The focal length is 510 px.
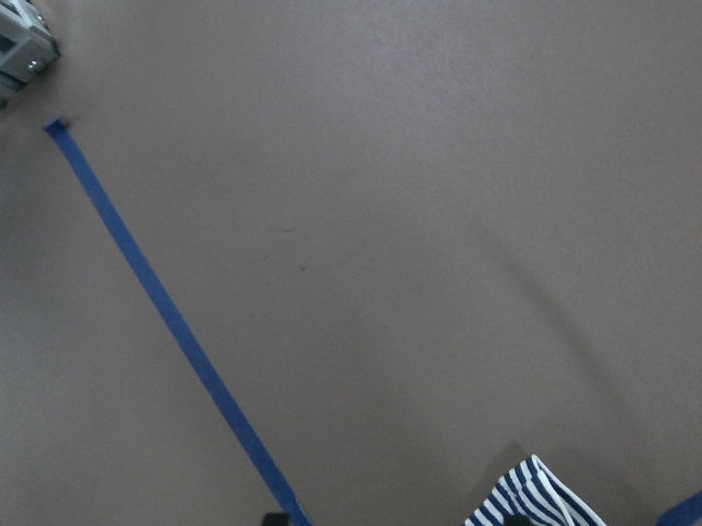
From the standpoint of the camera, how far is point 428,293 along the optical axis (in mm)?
244

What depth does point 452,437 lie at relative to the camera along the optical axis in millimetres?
237

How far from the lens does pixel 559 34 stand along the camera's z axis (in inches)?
9.46

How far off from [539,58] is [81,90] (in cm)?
25.1

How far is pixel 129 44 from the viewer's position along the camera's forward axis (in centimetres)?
28.8

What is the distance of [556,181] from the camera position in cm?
23.6

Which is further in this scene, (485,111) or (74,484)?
(74,484)

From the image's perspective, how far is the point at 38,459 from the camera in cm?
28.2

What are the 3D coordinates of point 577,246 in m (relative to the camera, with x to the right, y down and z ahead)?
(0.103, -0.007, 0.232)

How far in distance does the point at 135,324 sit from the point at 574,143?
0.242 metres

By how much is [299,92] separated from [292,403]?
160mm

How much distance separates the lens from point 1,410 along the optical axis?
11.40 inches

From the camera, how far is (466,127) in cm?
24.6

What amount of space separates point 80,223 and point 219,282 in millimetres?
92

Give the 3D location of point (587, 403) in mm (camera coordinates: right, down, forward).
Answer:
(105, 64, 226)

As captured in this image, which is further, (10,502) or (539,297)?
(10,502)

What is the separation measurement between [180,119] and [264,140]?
0.169ft

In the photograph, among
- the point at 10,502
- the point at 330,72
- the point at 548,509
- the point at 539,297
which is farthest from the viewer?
the point at 10,502

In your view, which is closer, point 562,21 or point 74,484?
point 562,21

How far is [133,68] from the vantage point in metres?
0.287

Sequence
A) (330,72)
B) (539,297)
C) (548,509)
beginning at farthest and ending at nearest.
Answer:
1. (330,72)
2. (539,297)
3. (548,509)

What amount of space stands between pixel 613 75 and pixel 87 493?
34.2cm

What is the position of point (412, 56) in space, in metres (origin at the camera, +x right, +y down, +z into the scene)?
(0.030, -0.103, 0.254)
